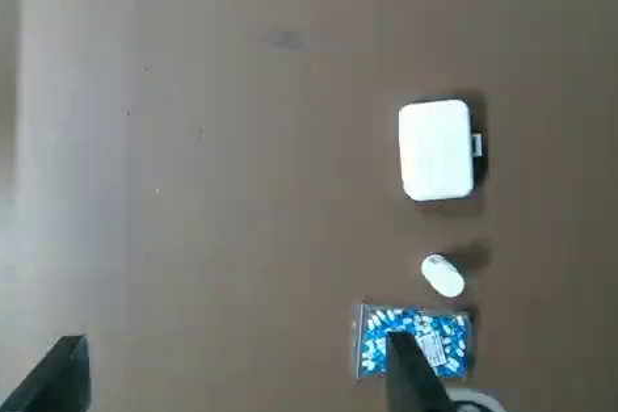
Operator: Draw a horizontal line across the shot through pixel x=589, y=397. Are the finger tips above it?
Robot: yes
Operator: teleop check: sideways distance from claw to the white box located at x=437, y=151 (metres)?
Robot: right 0.190
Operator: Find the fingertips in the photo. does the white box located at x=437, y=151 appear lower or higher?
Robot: higher
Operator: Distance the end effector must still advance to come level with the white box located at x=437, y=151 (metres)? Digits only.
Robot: 0.401
